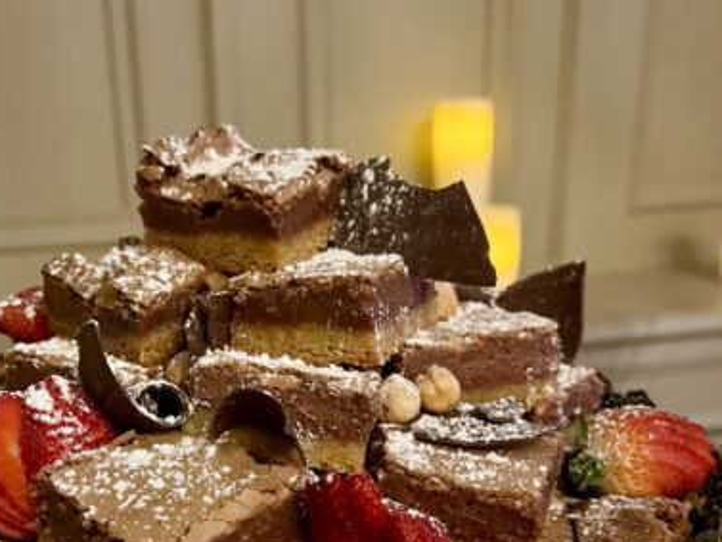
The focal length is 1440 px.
Work out how far the spot at (303, 186) is from the camera's viewpoint.

Depth: 46.0 centimetres.

Work out how far the square cake piece located at (171, 529) is from the camera's viewpoint.

Depth: 37.6 centimetres.

Work out how far the strawberry half located at (14, 447) is from the camera's viewpoint.

Depth: 41.5 centimetres.

Work out how far the chocolate shaving located at (412, 225) is from the camera's viewpoint.

Depth: 46.3 centimetres.

